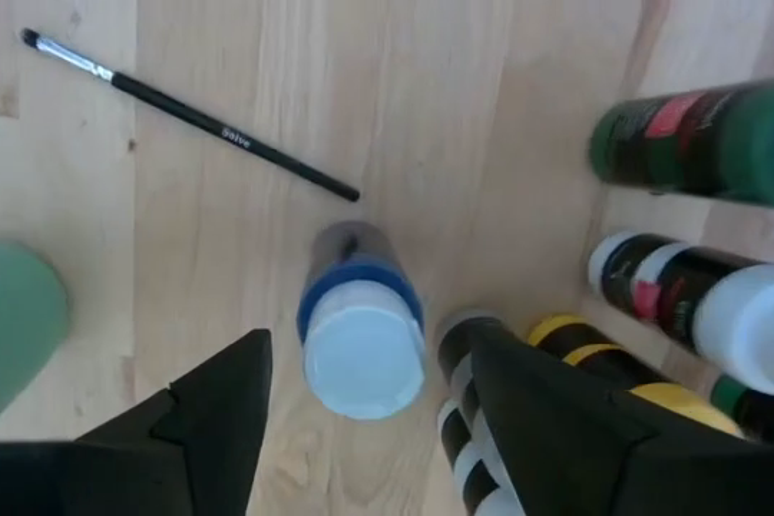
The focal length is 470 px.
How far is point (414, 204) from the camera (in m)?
0.19
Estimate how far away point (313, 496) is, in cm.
22.4
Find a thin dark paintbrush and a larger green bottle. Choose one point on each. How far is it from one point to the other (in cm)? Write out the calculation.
Thin dark paintbrush: at (136, 88), depth ≈ 17.3 cm
Larger green bottle: at (690, 142), depth ≈ 12.8 cm
Gap across the image ≈ 17.5 cm
Depth gap = 17.3 - 12.8 = 4.5 cm
Distance = √(gap across the image² + depth gap²) = √(17.5² + 4.5²) = 18.1 cm
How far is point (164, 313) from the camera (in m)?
0.20
